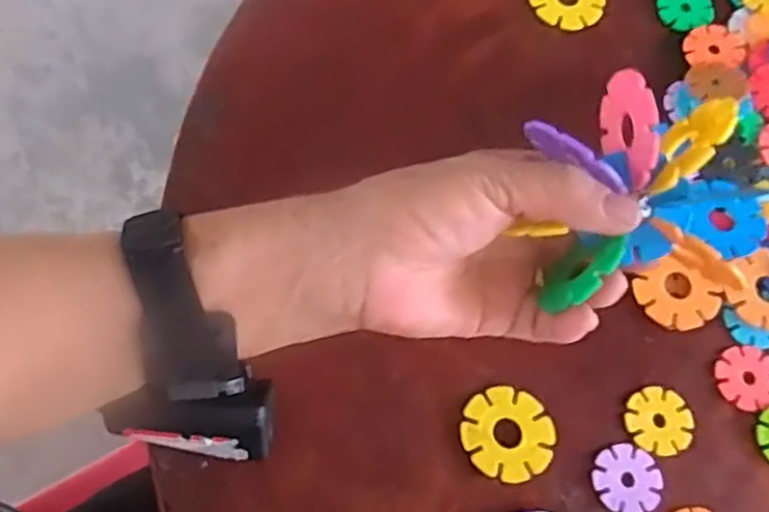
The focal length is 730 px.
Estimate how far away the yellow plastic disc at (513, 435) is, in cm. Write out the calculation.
Edges: (507, 385), (507, 484)
Actual size: about 4.7 cm
Size in the image = 484 - 385 = 99 px
Depth = focal length * actual size / size in the image = 730 * 4.7 / 99 = 34.7 cm
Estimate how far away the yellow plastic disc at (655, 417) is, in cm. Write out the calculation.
Edges: (623, 421), (695, 421)
Actual size: about 3.5 cm
Size in the image = 695 - 623 = 72 px
Depth = focal length * actual size / size in the image = 730 * 3.5 / 72 = 35.5 cm
